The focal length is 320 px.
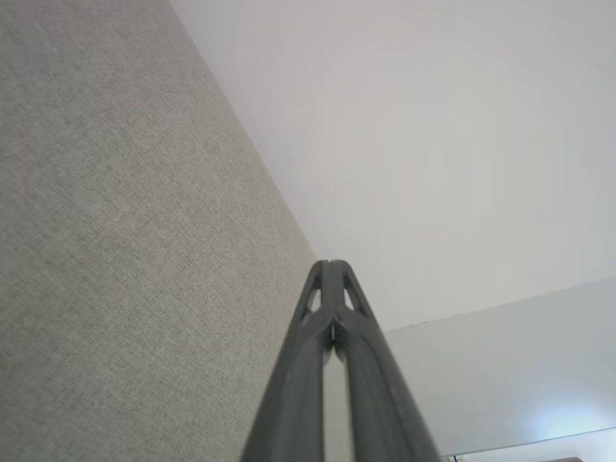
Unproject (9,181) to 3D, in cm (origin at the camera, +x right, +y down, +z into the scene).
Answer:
(-13.5, -2.2, 14.7)

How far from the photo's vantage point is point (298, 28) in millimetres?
469

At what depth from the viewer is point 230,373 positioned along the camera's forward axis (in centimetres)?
23.3

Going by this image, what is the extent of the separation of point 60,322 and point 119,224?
2.40 inches

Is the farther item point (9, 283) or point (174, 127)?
point (174, 127)

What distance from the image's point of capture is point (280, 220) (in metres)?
0.408

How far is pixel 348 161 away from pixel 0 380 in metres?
0.537

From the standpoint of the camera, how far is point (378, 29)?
1.468 ft

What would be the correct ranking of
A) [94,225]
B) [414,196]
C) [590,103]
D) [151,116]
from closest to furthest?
[94,225] < [151,116] < [590,103] < [414,196]

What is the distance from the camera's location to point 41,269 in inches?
5.82

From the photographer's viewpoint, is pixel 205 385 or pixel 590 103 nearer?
pixel 205 385

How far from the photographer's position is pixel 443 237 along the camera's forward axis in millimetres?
656

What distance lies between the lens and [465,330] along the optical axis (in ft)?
2.701

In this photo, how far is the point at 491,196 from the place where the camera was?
56.3cm

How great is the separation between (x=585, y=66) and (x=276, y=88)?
465 millimetres

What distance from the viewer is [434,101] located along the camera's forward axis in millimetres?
488

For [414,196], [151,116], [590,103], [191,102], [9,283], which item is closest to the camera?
[9,283]

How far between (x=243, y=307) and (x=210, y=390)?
7.0 cm

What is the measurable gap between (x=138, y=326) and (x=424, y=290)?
0.704 m

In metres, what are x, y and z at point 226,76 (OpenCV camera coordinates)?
(-0.134, -0.256, 0.521)

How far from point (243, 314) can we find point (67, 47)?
218 mm

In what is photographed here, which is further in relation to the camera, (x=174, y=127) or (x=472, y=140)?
(x=472, y=140)

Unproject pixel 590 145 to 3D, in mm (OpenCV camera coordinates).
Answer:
(461, -139, 468)
